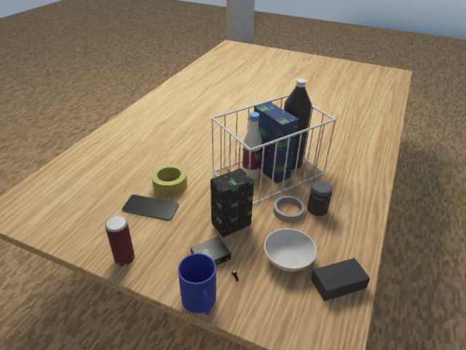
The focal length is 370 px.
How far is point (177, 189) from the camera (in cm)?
117.6
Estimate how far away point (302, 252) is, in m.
1.003
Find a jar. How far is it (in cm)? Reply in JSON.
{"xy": [320, 198], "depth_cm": 107.8}
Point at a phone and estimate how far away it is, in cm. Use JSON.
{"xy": [151, 207], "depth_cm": 113.2}
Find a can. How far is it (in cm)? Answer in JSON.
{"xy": [120, 240], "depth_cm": 90.7}
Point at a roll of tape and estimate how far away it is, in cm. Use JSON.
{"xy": [167, 174], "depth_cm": 124.4}
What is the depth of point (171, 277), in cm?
94.2
